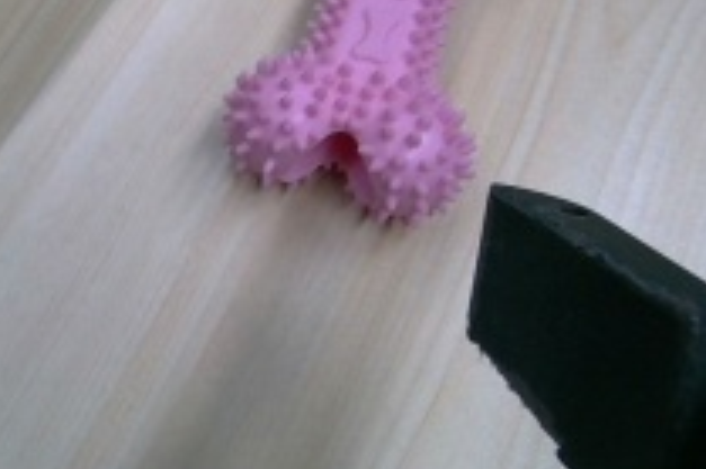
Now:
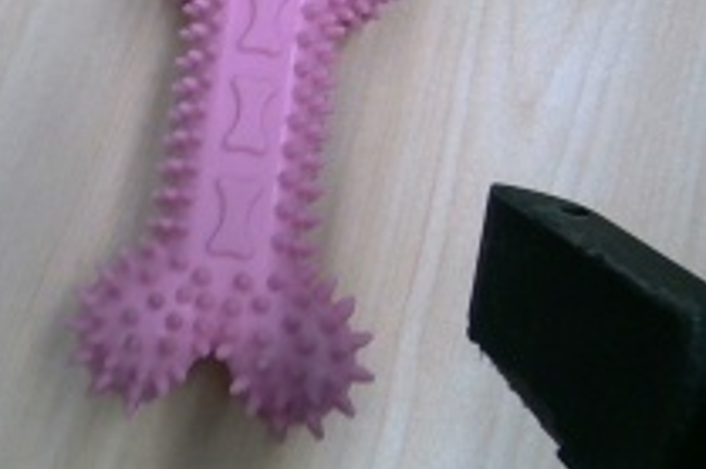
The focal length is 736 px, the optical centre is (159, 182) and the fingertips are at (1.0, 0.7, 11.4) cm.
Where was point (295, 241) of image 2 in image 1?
[422, 61]
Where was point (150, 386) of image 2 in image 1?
[284, 158]
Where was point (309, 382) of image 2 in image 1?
[420, 166]
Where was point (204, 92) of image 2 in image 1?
out of view
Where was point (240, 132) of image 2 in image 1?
out of view
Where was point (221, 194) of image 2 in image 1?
[367, 19]
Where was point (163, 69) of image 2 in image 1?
out of view
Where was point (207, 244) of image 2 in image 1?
[352, 49]
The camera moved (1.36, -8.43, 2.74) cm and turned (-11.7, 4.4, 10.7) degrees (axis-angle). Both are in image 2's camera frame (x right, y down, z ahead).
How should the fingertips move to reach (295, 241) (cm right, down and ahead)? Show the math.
Match in image 1: (422, 61)
Lens distortion: small
Without the rotation = (422, 61) rotated by (11.7, -4.4, -10.7) degrees = (332, -140)
Disparity in y = -140 - 241 = -381 px
Pixels from centre = -140 - 182 = -322 px
Depth = (focal length * move down - pixels from centre * move ahead) / disparity = (736 * (-8.43) - (-322) * 2.74) / (-381) = (-6204.48 - (-882.28)) / (-381) = -5322.2 / (-381) = 14.0 cm
Right of the camera = (x - centre x) * depth / focal length = (295 - 159) * 14.0 / 736 = 2.6 cm
Down from the camera = (y - centre y) * depth / focal length = (241 - 182) * 14.0 / 736 = 1.1 cm
Offset = (right, down, depth) - fingertips = (2.6, 1.1, 14.0) - (1.0, 0.7, 11.4) = (1.6, 0.4, 2.6) cm
Between the fingers? no
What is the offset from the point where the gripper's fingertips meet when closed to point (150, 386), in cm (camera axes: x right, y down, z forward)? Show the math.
Match in image 1: (284, 158)
Lens distortion: small
Without the rotation = (284, 158) rotated by (11.7, -4.4, -10.7) degrees = (209, -12)
Disparity in y = -12 - 386 = -398 px
Pixels from centre = -12 - 182 = -194 px
Depth = (focal length * move down - pixels from centre * move ahead) / disparity = (736 * (-8.43) - (-194) * 2.74) / (-398) = (-6204.48 - (-531.56)) / (-398) = -5672.92 / (-398) = 14.3 cm
Right of the camera = (x - centre x) * depth / focal length = (150 - 159) * 14.3 / 736 = -0.2 cm
Down from the camera = (y - centre y) * depth / focal length = (386 - 182) * 14.3 / 736 = 4.0 cm
Offset = (right, down, depth) - fingertips = (-0.2, 4.0, 14.3) - (1.0, 0.7, 11.4) = (-1.2, 3.3, 2.9) cm
Between the fingers? no
